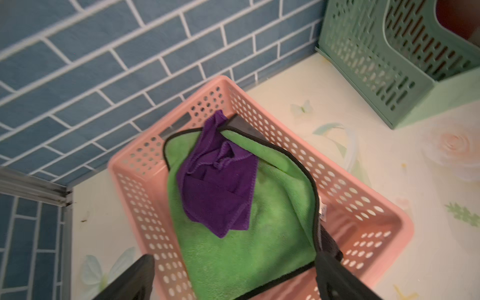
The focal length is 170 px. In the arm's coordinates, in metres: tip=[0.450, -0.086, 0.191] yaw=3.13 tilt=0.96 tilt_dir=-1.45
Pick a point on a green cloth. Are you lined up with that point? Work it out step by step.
Green cloth: pixel (259, 220)
Going straight down, the gripper lands at: (258, 248)
Offset right in the picture: about 0.005 m
Offset up in the picture: about 0.036 m
Picture right, in the arm's axes = (cos(yaw), sin(yaw)) = (cos(3.13), sin(3.13)) = (-1.000, 0.012)
Picture up, in the arm's axes = (-sin(yaw), cos(yaw)) = (-0.012, -1.000)
Move = offset right * picture right + offset up * picture up = 0.005 * (-1.000, 0.012) + 0.036 * (-0.012, -1.000) = (-0.005, -0.036) m
Goal = tip + move = (0.450, -0.086) + (-0.005, -0.036) = (0.445, -0.122) m
Length of the move = sqrt((-0.005)^2 + (-0.036)^2) = 0.036 m
Lined up (within 0.02 m)? 0.036 >= 0.02, so no
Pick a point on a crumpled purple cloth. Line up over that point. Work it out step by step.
Crumpled purple cloth: pixel (220, 187)
Going straight down, the gripper lands at: (258, 248)
Offset right in the picture: about -0.058 m
Offset up in the picture: about 0.088 m
Picture right, in the arm's axes = (cos(yaw), sin(yaw)) = (cos(3.13), sin(3.13)) = (-1.000, 0.012)
Picture up, in the arm's axes = (-sin(yaw), cos(yaw)) = (-0.012, -1.000)
Move = offset right * picture right + offset up * picture up = -0.058 * (-1.000, 0.012) + 0.088 * (-0.012, -1.000) = (0.057, -0.089) m
Goal = tip + move = (0.450, -0.086) + (0.057, -0.089) = (0.507, -0.175) m
Length of the move = sqrt(0.057^2 + (-0.089)^2) = 0.106 m
Lined up before moving (within 0.02 m)? 0.106 >= 0.02, so no
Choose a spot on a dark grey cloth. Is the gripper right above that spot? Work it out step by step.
Dark grey cloth: pixel (244, 124)
Going straight down, the gripper lands at: (258, 248)
Offset right in the picture: about -0.013 m
Offset up in the picture: about 0.205 m
Picture right, in the arm's axes = (cos(yaw), sin(yaw)) = (cos(3.13), sin(3.13)) = (-1.000, 0.012)
Picture up, in the arm's axes = (-sin(yaw), cos(yaw)) = (-0.012, -1.000)
Move = offset right * picture right + offset up * picture up = -0.013 * (-1.000, 0.012) + 0.205 * (-0.012, -1.000) = (0.011, -0.205) m
Goal = tip + move = (0.450, -0.086) + (0.011, -0.205) = (0.461, -0.291) m
Length of the move = sqrt(0.011^2 + (-0.205)^2) = 0.205 m
Lined up (within 0.02 m)? 0.205 >= 0.02, so no
